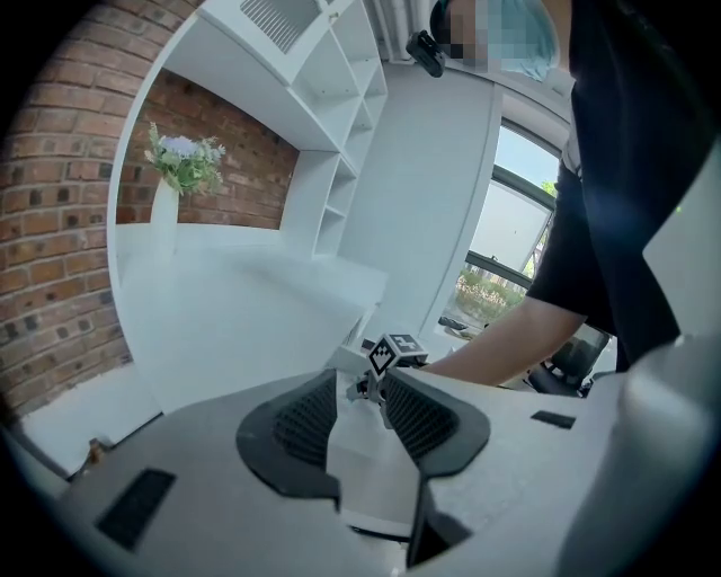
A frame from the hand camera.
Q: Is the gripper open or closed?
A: The gripper is open, with a gap between its two black fingers.
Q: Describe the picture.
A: A fisheye view past two black gripper fingers shows a white desk with shelves and a vase of flowers against a brick wall, with a person in dark clothing at the right near a window.
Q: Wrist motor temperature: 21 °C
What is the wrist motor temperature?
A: 21 °C
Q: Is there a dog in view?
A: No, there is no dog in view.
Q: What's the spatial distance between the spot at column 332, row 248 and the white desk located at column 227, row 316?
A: 86.2 cm
